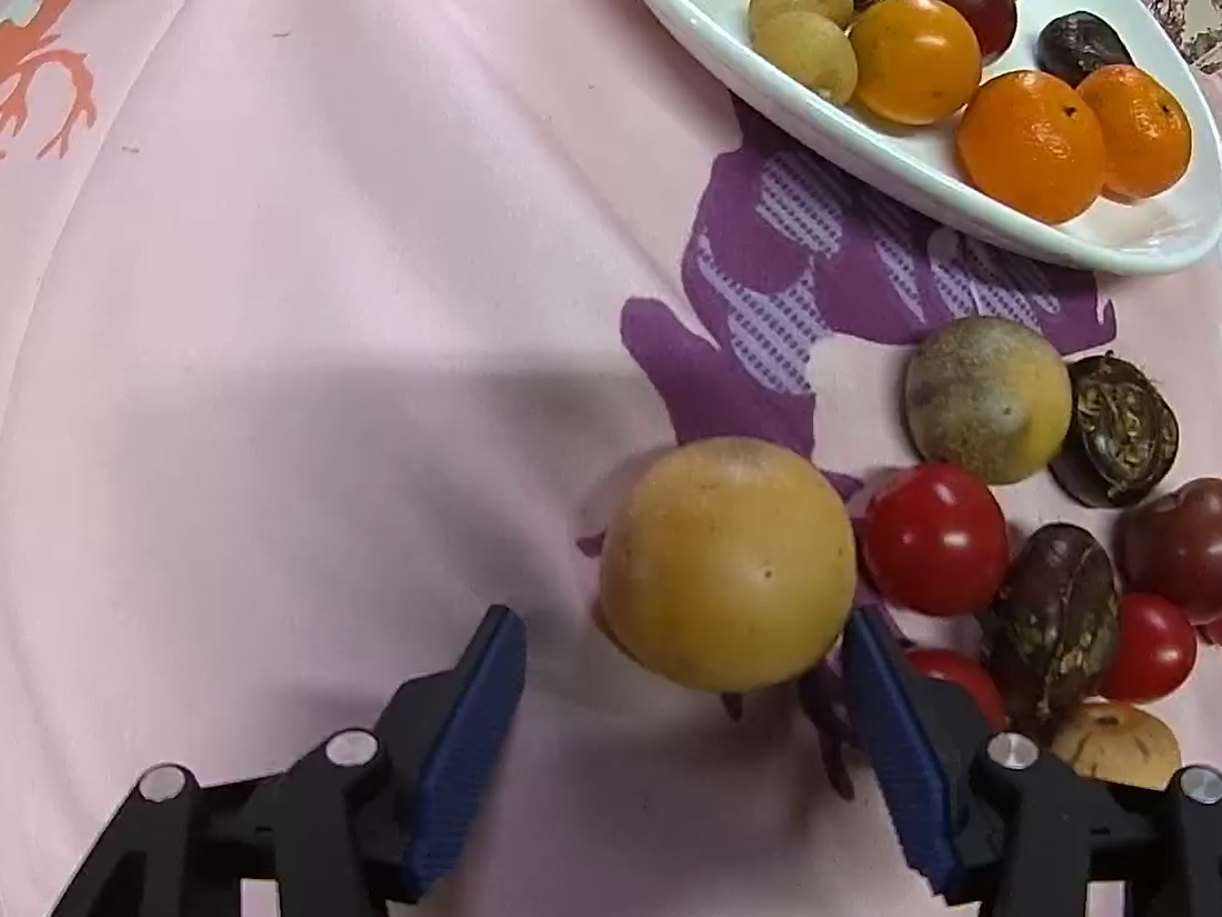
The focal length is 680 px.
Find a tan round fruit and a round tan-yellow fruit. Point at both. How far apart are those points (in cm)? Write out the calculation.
Tan round fruit: at (729, 551), depth ≈ 10.6 cm
Round tan-yellow fruit: at (1105, 743), depth ≈ 11.2 cm
Difference across the image ≈ 9.2 cm
Depth difference = 11.2 − 10.6 = 0.6 cm
Total distance = √(difference across the image² + depth difference²) = √(9.2² + 0.6²) = 9.2 cm
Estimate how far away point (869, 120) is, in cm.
16.8
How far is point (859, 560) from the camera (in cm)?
13.8
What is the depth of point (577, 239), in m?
0.14
